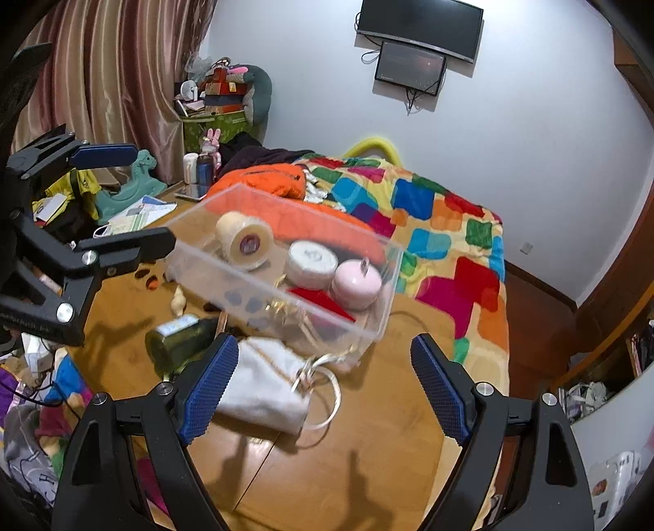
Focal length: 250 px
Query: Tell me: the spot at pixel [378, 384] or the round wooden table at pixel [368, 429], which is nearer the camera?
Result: It looks like the round wooden table at pixel [368, 429] is nearer.
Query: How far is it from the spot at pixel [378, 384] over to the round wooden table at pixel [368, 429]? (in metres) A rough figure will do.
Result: My estimate is 0.05 m.
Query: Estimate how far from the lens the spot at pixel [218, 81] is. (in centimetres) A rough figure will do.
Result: That's 126 cm.
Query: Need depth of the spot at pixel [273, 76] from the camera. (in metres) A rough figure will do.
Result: 1.45 m or so.
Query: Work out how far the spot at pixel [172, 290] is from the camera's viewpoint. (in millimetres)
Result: The camera is 275 mm from the spot at pixel [172, 290].
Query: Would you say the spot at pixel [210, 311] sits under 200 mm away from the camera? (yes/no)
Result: No.
